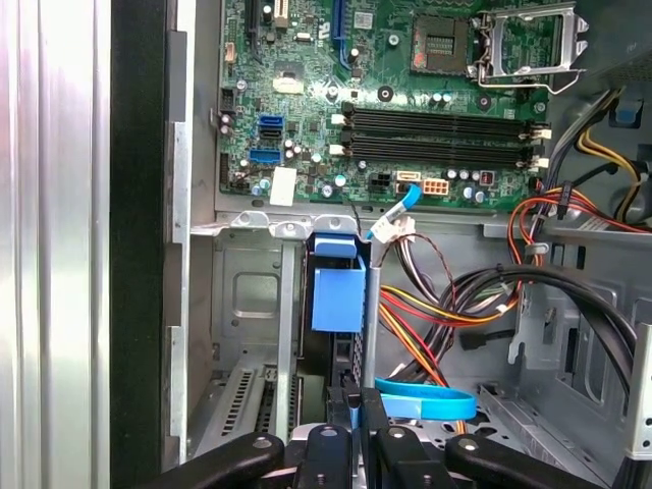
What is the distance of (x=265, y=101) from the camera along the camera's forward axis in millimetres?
293

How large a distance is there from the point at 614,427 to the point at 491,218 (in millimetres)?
161

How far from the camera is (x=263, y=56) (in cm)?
29.0

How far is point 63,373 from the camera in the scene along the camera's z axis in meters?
0.323

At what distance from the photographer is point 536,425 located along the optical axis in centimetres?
28.6

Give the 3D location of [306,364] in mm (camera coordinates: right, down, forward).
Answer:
(-9, 49, 173)

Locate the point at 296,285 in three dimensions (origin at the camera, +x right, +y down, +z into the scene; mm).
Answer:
(-12, 15, 171)

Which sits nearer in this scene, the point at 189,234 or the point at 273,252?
the point at 189,234

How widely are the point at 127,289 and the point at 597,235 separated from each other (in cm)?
25.4

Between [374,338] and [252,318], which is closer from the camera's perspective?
[374,338]

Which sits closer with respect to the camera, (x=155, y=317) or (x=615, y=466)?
(x=155, y=317)

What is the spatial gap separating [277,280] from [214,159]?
104 mm

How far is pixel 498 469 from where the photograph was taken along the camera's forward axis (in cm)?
9.5

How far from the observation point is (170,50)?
14.2 cm

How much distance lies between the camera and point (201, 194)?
0.860 ft

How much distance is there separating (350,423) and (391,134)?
21.7 cm

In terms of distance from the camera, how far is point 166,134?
143 mm

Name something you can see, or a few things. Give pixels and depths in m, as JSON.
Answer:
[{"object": "disk", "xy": [337, 294], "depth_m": 0.166}]
